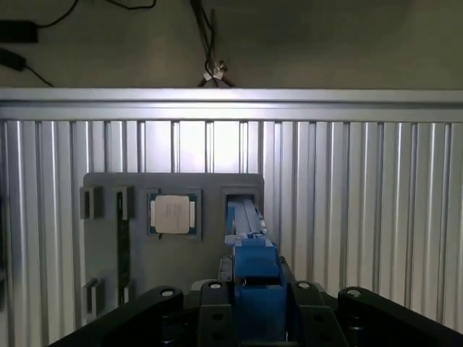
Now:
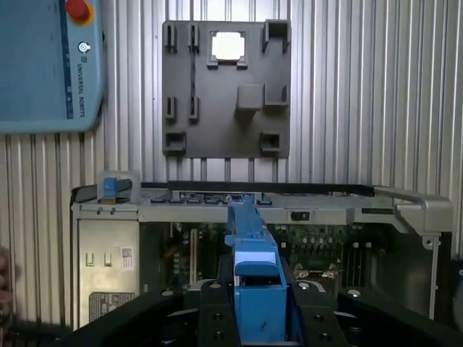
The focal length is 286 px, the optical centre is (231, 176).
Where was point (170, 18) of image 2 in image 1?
[95, 170]
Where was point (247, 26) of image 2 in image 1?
[202, 179]
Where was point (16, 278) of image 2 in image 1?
out of view
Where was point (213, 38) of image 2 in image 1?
[152, 204]
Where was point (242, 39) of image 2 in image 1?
[192, 204]
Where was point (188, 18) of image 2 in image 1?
[120, 168]
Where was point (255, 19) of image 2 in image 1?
[214, 171]
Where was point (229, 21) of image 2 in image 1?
[177, 173]
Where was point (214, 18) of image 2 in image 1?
[156, 168]
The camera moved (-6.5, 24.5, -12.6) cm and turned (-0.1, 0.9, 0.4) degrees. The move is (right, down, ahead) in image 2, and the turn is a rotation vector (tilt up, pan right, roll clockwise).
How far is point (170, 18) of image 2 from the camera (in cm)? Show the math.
Same point in image 1: (95, 170)
Lens distortion: small
With the camera's turn undone = (95, 170) rotated by (0.1, -0.9, -0.4) degrees = (89, 170)
Disparity in y = 170 - 18 = 152 px
Pixels from centre = 170 - 176 = -6 px
Depth = (focal length * move down - pixels from centre * move ahead) / disparity = (286 * 24.5 - (-6) * (-12.6)) / 152 = (7007 - 75.6) / 152 = 6931.4 / 152 = 45.6 cm
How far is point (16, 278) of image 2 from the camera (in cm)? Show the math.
Same point in image 1: out of view, so can't triangulate
Depth by eye: about 48.0 cm
